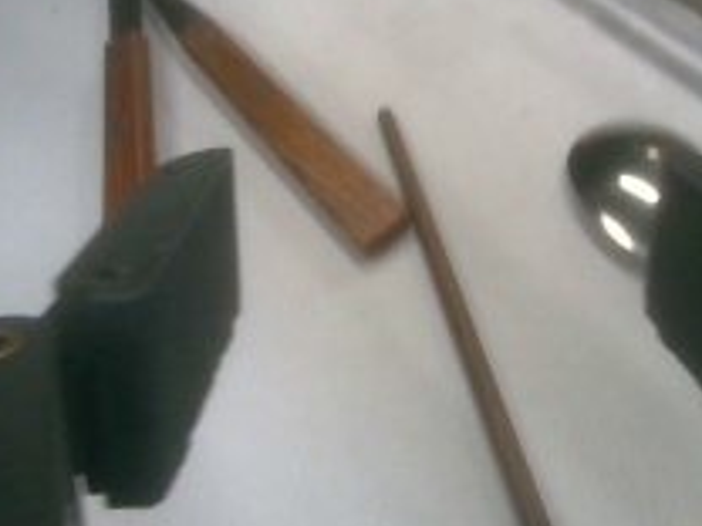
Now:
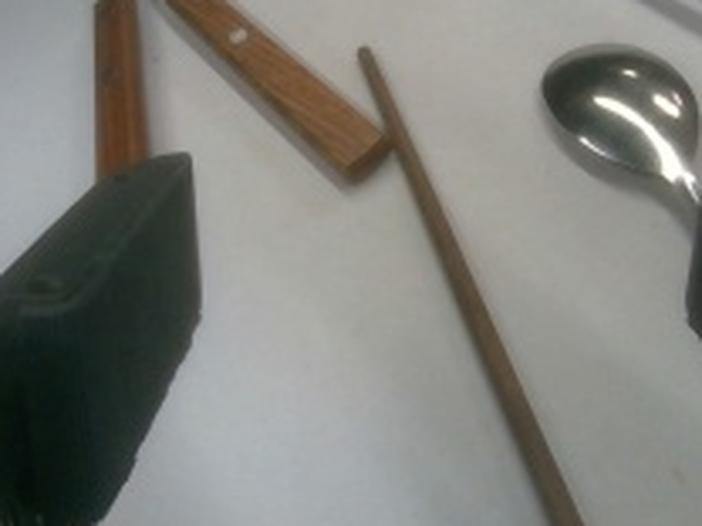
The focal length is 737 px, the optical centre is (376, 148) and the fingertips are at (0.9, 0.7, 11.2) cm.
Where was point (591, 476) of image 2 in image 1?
out of view
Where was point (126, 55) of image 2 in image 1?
[137, 103]
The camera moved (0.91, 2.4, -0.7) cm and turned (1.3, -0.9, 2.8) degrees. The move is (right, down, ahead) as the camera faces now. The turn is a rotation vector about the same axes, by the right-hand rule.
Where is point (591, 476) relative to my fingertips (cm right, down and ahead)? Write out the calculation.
In image 1: out of view, so can't triangulate
Depth ≈ 15.7 cm
Right of the camera = (x - centre x) * depth / focal length = (591 - 376) * 15.7 / 737 = 4.6 cm
Down from the camera = (y - centre y) * depth / focal length = (476 - 148) * 15.7 / 737 = 7.0 cm
Offset = (right, down, depth) - fingertips = (4.6, 7.0, 15.7) - (0.9, 0.7, 11.2) = (3.7, 6.3, 4.5) cm
Would the fingertips close on that exact spot? no
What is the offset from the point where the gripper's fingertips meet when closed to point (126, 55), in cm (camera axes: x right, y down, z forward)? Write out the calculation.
In image 1: (137, 103)
Lens distortion: small
With the camera's turn undone = (137, 103) rotated by (-1.3, 0.9, -2.8) degrees = (148, 131)
Disparity in y = 131 - 55 = 76 px
Pixels from centre = 131 - 148 = -17 px
Depth = (focal length * move down - pixels from centre * move ahead) / disparity = (737 * 2.4 - (-17) * (-0.7)) / 76 = (1768.8 - 11.9) / 76 = 1756.9 / 76 = 23.1 cm
Right of the camera = (x - centre x) * depth / focal length = (126 - 376) * 23.1 / 737 = -7.8 cm
Down from the camera = (y - centre y) * depth / focal length = (55 - 148) * 23.1 / 737 = -2.9 cm
Offset = (right, down, depth) - fingertips = (-7.8, -2.9, 23.1) - (0.9, 0.7, 11.2) = (-8.7, -3.6, 11.9) cm
Would the fingertips close on that exact spot? no
